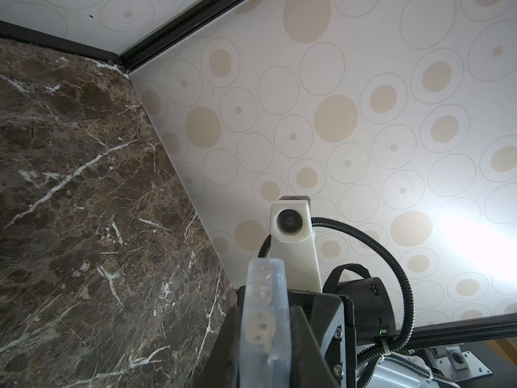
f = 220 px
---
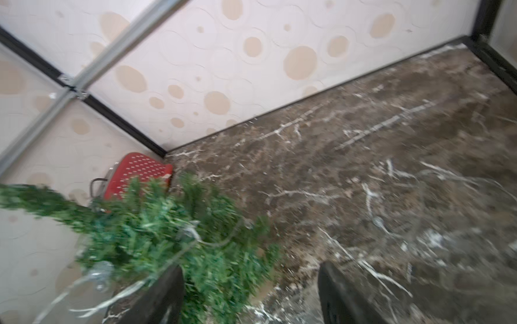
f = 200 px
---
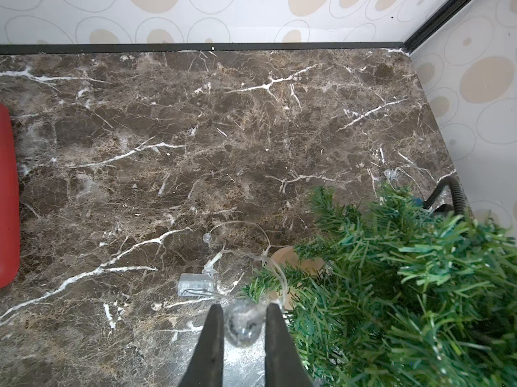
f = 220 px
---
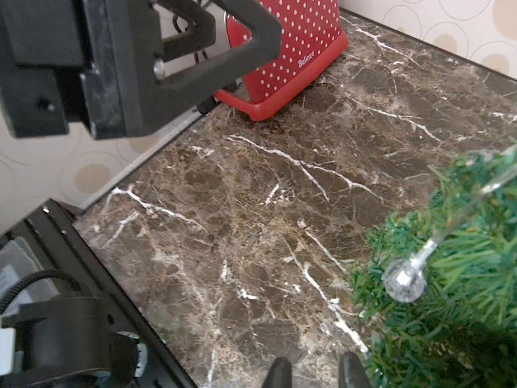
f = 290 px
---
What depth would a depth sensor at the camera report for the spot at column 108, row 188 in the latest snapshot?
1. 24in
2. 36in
1
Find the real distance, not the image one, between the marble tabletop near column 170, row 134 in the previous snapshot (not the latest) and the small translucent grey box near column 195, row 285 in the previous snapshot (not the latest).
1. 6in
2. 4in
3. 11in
3
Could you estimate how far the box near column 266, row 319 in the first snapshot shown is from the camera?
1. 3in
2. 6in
1
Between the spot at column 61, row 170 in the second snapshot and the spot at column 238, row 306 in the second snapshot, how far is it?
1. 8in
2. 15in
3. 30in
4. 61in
3
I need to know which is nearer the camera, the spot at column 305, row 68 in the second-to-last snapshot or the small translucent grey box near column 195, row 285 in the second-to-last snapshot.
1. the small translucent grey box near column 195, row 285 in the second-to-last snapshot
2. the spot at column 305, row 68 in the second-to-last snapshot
1
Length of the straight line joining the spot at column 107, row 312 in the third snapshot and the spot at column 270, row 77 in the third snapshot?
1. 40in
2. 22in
2
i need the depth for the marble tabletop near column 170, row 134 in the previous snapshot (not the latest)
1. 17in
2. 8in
1
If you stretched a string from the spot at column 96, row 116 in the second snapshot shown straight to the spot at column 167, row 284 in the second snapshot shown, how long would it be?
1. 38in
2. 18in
1
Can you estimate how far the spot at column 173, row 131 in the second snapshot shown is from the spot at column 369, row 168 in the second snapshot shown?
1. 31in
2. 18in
1
